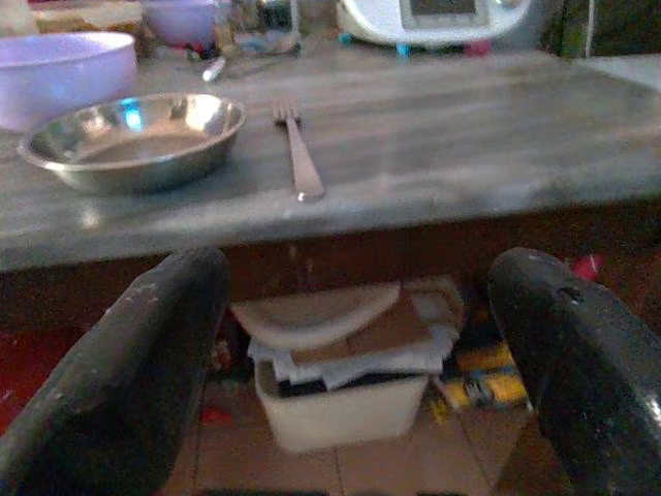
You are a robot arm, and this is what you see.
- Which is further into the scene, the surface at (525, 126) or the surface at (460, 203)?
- The surface at (525, 126).
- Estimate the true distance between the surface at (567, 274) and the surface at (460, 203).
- 7.8 in.
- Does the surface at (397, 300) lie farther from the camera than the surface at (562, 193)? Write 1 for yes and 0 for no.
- 1
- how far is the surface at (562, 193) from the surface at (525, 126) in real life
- 4.0 in.
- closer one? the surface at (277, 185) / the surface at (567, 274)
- The surface at (567, 274).
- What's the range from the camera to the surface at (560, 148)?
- 12.8 in.
